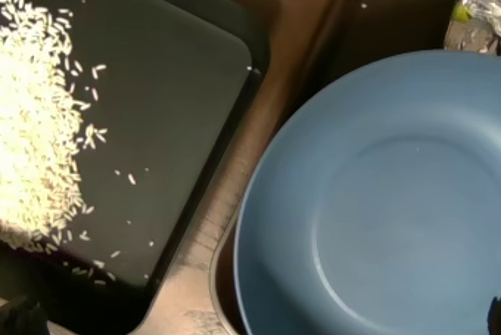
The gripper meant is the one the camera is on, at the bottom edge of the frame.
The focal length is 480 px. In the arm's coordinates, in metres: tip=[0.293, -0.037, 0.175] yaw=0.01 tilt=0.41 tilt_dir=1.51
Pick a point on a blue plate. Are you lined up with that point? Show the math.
Blue plate: pixel (444, 194)
Going straight down, the gripper lands at: (257, 206)
Gap right in the image ≈ 0.109 m
Gap up in the image ≈ 0.002 m
Image right, in the arm's axes = (cos(yaw), sin(yaw)) = (cos(0.01), sin(0.01)) = (1.000, 0.010)
Image up, in the arm's axes = (-sin(yaw), cos(yaw)) = (-0.010, 1.000)
Move = gap right × image right + gap up × image up = 0.109 × (1.000, 0.010) + 0.002 × (-0.010, 1.000) = (0.109, 0.003) m
Target = tip + move = (0.293, -0.037) + (0.109, 0.003) = (0.402, -0.034) m
Length of the move = √(0.109² + 0.003²) = 0.109 m
Lined up (within 0.02 m)? 0.109 ≥ 0.02, so no
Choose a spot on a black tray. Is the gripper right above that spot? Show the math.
Black tray: pixel (179, 42)
Going straight down, the gripper lands at: (257, 206)
Gap right in the image ≈ -0.044 m
Gap up in the image ≈ 0.087 m
Image right, in the arm's axes = (cos(yaw), sin(yaw)) = (cos(0.01), sin(0.01)) = (1.000, 0.010)
Image up, in the arm's axes = (-sin(yaw), cos(yaw)) = (-0.010, 1.000)
Move = gap right × image right + gap up × image up = -0.044 × (1.000, 0.010) + 0.087 × (-0.010, 1.000) = (-0.045, 0.087) m
Target = tip + move = (0.293, -0.037) + (-0.045, 0.087) = (0.248, 0.050) m
Length of the move = √((-0.045)² + 0.087²) = 0.098 m
Lined up (within 0.02 m)? 0.098 ≥ 0.02, so no
